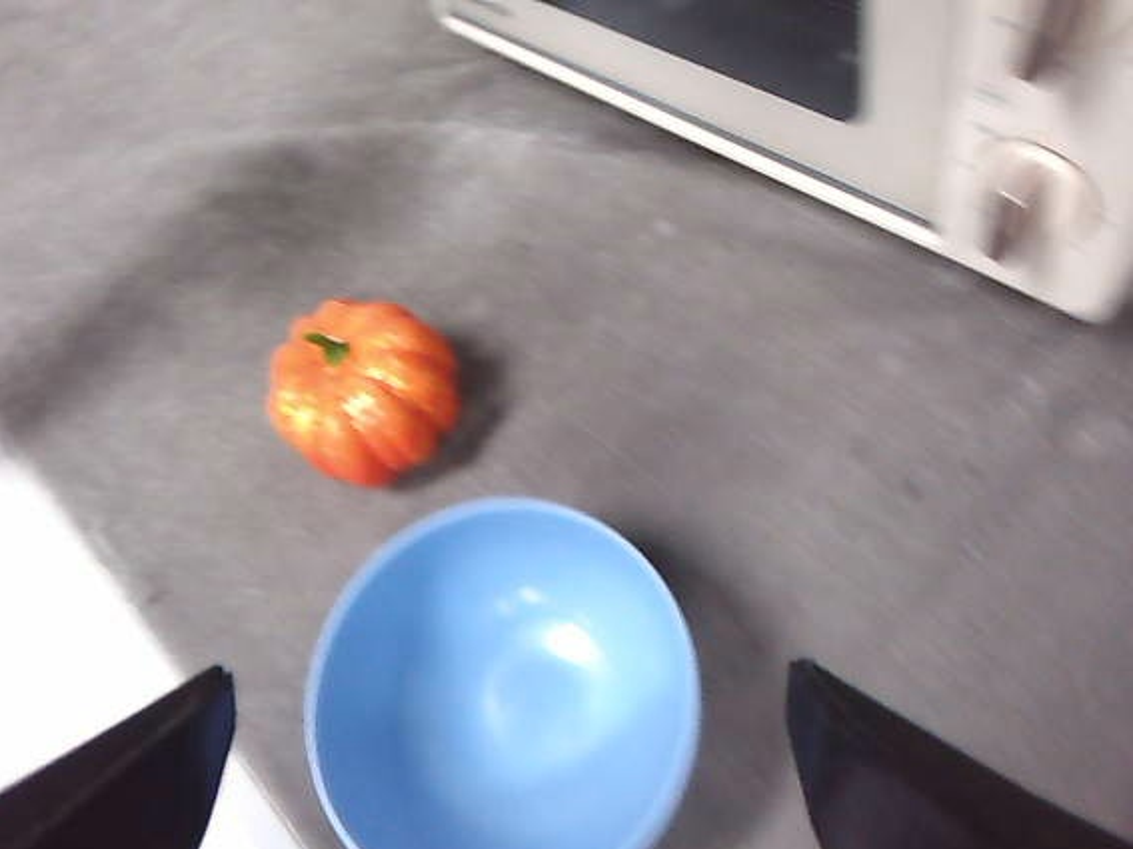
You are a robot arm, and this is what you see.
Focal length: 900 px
Measured across, the pumpkin comes to 85 mm.
The estimated depth of the blue bowl from the camera is 352 mm.
